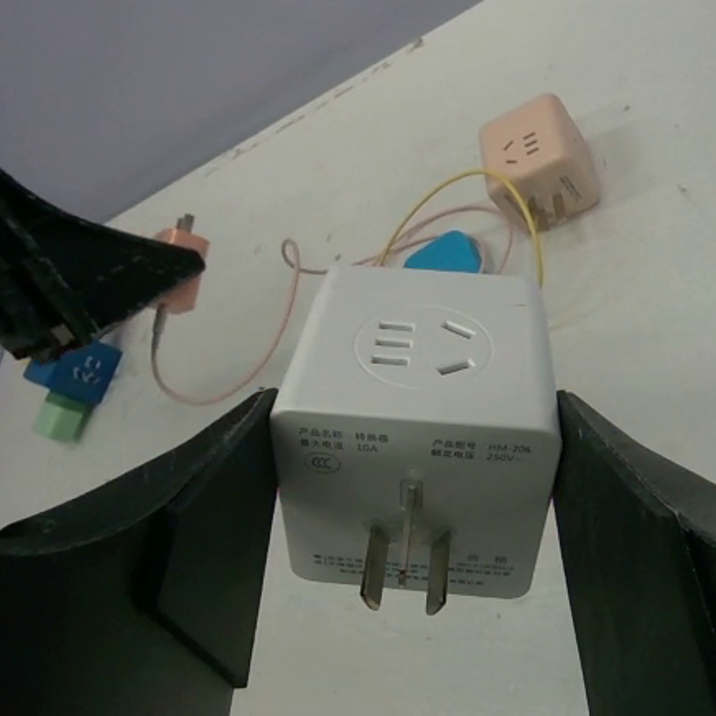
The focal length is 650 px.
<question>The white cube socket @ (417, 440) or the blue socket cube @ (81, 377), farther from camera?</question>
<answer>the blue socket cube</answer>
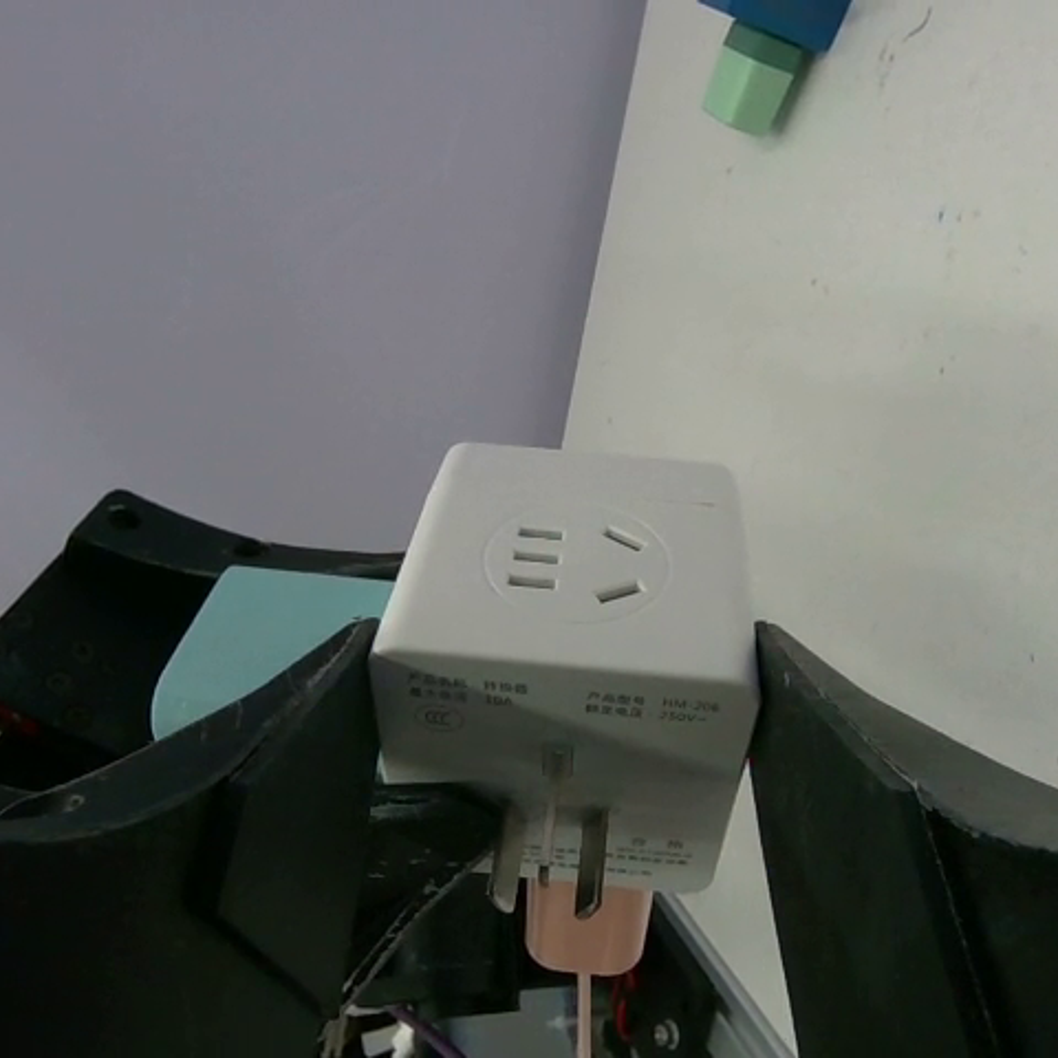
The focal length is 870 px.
<question>The green plug or the white cube socket, farther from camera?</question>
<answer>the green plug</answer>
